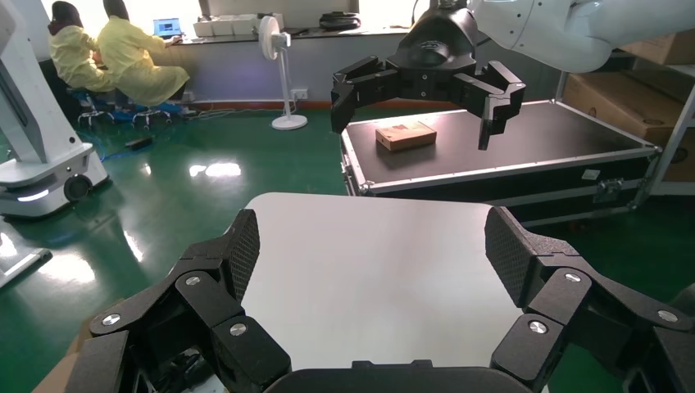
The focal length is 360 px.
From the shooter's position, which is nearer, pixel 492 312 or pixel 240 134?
pixel 492 312

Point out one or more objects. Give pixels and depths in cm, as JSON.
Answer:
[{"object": "black flight case", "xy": [501, 147], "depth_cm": 162.4}]

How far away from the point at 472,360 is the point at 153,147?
10.695ft

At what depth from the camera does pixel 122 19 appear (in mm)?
3210

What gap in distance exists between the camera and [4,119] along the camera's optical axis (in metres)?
2.15

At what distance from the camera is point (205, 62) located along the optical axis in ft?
11.99

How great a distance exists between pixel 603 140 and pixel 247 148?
2535 millimetres

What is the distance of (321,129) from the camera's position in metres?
3.49

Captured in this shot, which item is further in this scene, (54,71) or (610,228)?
(54,71)

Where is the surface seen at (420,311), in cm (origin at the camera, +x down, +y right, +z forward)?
(17.3, 11.2, 55.6)

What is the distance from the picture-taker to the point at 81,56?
3.46 meters

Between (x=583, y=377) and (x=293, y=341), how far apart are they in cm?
133.6

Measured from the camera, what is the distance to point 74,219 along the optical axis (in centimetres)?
220.2

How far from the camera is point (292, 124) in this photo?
345.4cm

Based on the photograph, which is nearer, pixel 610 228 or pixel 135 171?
pixel 610 228

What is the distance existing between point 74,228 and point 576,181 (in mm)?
2726

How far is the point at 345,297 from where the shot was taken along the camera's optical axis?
58.7cm

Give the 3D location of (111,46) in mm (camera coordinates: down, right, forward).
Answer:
(-1430, -2191, 3260)
